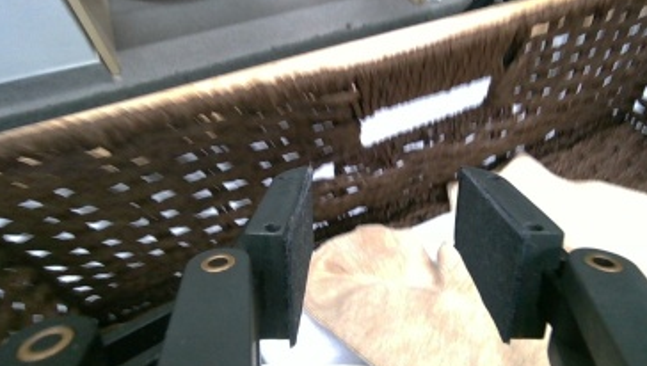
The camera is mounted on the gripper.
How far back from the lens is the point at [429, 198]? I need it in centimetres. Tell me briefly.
Relative to the camera, the point at [429, 198] sits at a depth of 23.8 cm.
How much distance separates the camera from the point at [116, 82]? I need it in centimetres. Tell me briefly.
Along the camera's viewing axis, the point at [116, 82] is 131.2 cm out.
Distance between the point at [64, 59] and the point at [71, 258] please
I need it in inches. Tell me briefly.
The point at [71, 258] lies at a distance from the point at [64, 59] of about 54.1 in.
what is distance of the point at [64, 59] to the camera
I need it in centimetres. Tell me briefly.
The camera is separated from the point at [64, 59] by 125.8 cm.
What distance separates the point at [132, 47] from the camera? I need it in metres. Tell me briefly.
Along the camera's viewing axis, the point at [132, 47] is 1.437 m out.
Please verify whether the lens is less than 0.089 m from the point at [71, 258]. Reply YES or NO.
NO
